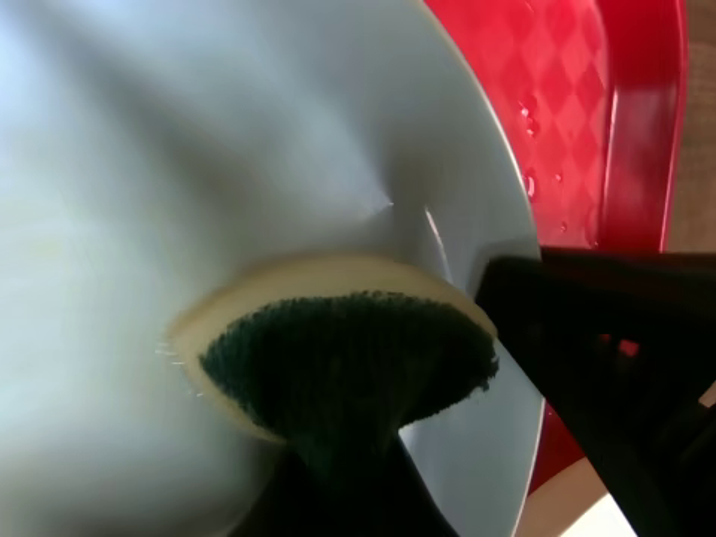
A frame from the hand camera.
Operator: Of the spot at (616, 181) and the spot at (497, 506), which has the smaller depth? Answer in a sentence.
Robot: The spot at (497, 506) is nearer.
Operator: What distance is the spot at (121, 205) from the camera at? Answer in a sentence.
Robot: The spot at (121, 205) sits about 7.3cm away.
Operator: I want to know how far the spot at (94, 260) is from the spot at (26, 179). Tell me briefly.
Robot: ~1.4cm
Operator: Please determine how far apart the spot at (58, 48) and the spot at (121, 205) are. Tell me briefly.
Robot: 2.2cm
